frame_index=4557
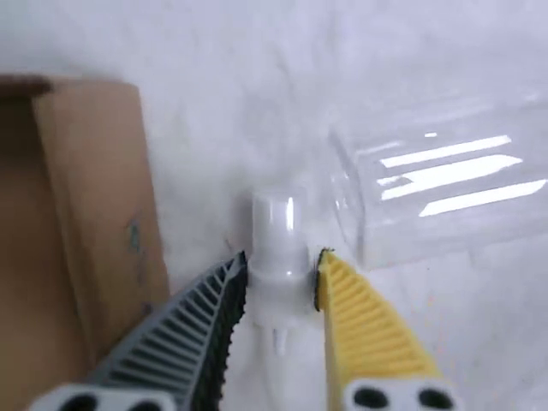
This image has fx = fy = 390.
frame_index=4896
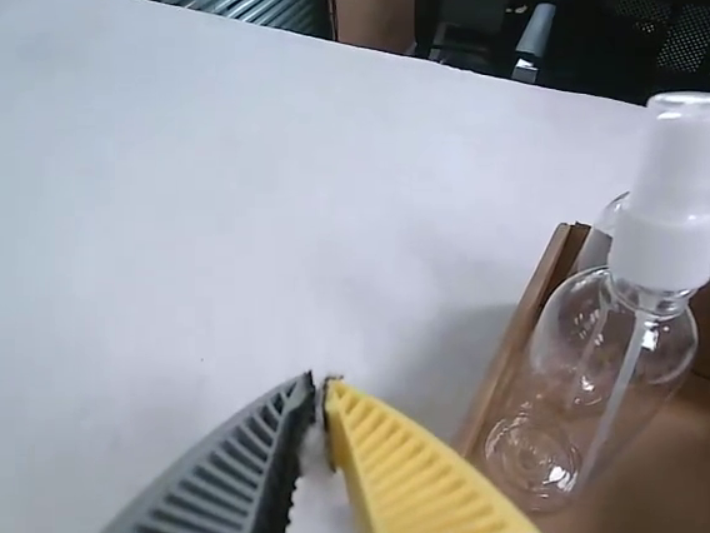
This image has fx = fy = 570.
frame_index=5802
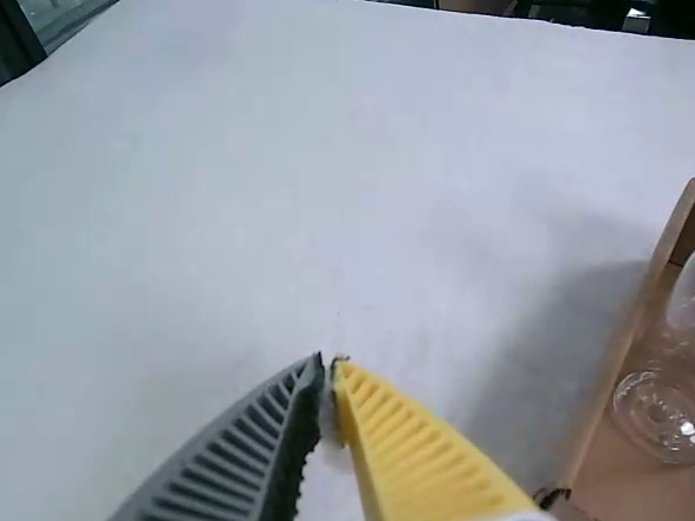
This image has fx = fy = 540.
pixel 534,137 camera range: 0.325 m
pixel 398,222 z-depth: 0.294 m
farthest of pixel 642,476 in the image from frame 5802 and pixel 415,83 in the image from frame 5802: pixel 415,83 in the image from frame 5802
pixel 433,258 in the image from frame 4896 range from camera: 0.281 m
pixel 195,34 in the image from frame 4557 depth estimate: 0.132 m
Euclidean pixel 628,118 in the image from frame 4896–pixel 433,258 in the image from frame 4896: 0.190 m
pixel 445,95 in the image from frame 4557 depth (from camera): 0.137 m
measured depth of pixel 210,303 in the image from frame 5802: 0.272 m
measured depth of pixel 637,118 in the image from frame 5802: 0.328 m
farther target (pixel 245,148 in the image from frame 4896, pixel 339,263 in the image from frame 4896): pixel 245,148 in the image from frame 4896
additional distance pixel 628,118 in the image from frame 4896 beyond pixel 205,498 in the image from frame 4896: 0.285 m
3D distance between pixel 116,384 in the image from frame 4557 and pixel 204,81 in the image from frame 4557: 0.098 m
